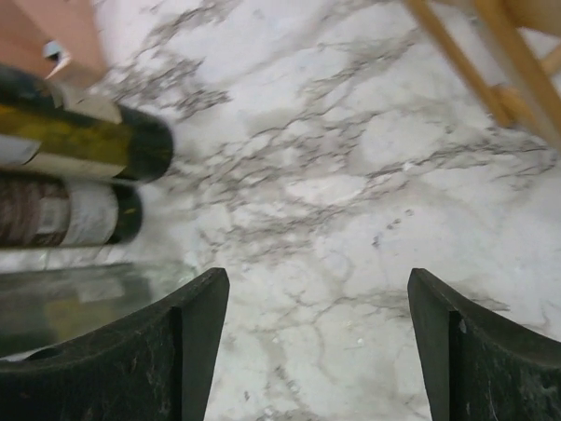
Operator: How far should you strafe to line up with the wine bottle seen at [9, 314]? (in m)
Robot: That's 0.247 m to the left.
Operator: the depth at the wine bottle seen at [9, 314]? (in m)
Robot: The depth is 0.310 m.
